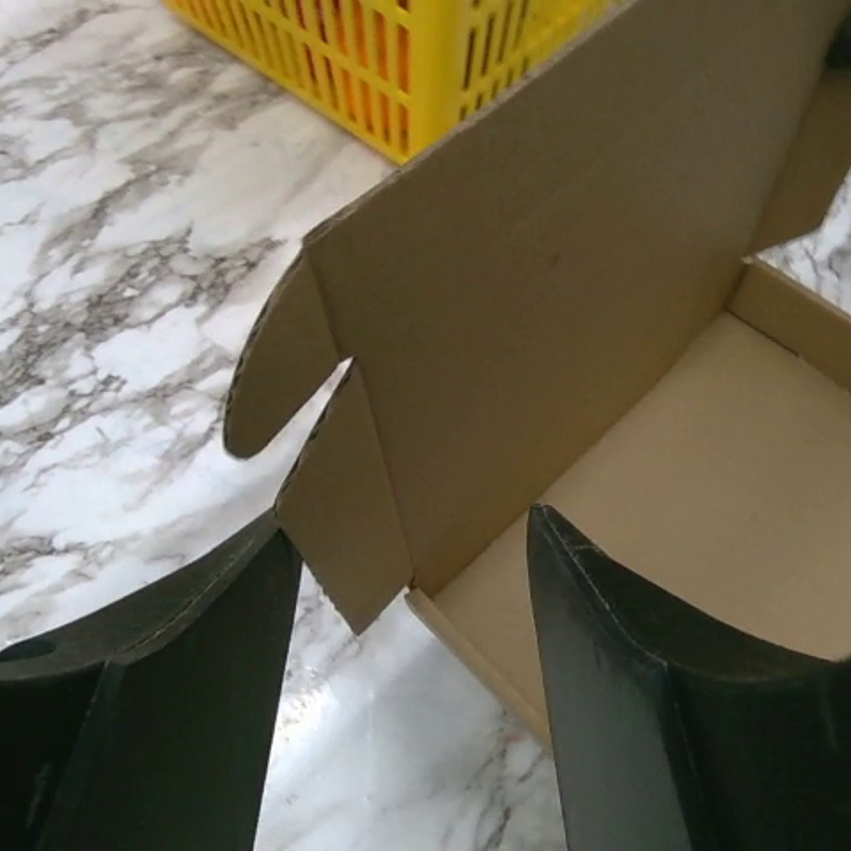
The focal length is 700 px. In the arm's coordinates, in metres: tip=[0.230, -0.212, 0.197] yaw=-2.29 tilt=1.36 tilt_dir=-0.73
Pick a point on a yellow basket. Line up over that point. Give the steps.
Yellow basket: pixel (396, 70)
Spot straight below the gripper: (410, 664)
Error right in the picture ~ -0.014 m
Error up in the picture ~ 0.279 m
Picture right, in the arm's axes = (cos(yaw), sin(yaw)) = (cos(-2.29), sin(-2.29)) = (-0.659, -0.752)
Picture up, in the arm's axes = (-sin(yaw), cos(yaw)) = (0.752, -0.659)
Move = error right * picture right + error up * picture up = -0.014 * (-0.659, -0.752) + 0.279 * (0.752, -0.659) = (0.219, -0.173) m
Target = tip + move = (0.230, -0.212) + (0.219, -0.173) = (0.449, -0.385) m
Length of the move = sqrt(0.219**2 + (-0.173)**2) = 0.279 m
Lined up already (within 0.02 m)? 0.279 >= 0.02, so no
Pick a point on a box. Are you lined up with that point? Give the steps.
Box: pixel (554, 323)
Spot straight below the gripper: (410, 664)
Error right in the picture ~ 0.038 m
Error up in the picture ~ 0.065 m
Picture right, in the arm's axes = (cos(yaw), sin(yaw)) = (cos(-2.29), sin(-2.29)) = (-0.659, -0.752)
Picture up, in the arm's axes = (-sin(yaw), cos(yaw)) = (0.752, -0.659)
Move = error right * picture right + error up * picture up = 0.038 * (-0.659, -0.752) + 0.065 * (0.752, -0.659) = (0.024, -0.071) m
Target = tip + move = (0.230, -0.212) + (0.024, -0.071) = (0.254, -0.283) m
Length of the move = sqrt(0.024**2 + (-0.071)**2) = 0.075 m
Lined up (within 0.02 m)? 0.075 >= 0.02, so no
